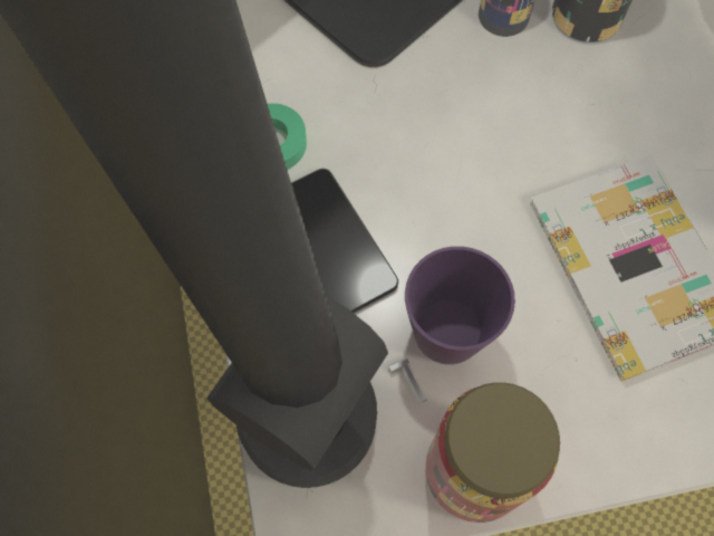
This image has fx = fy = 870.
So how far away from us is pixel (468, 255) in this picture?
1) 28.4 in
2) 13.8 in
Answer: 1
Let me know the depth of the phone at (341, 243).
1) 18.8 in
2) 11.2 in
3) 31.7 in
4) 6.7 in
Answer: 3
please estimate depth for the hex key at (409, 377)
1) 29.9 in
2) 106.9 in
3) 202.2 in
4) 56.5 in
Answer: 1
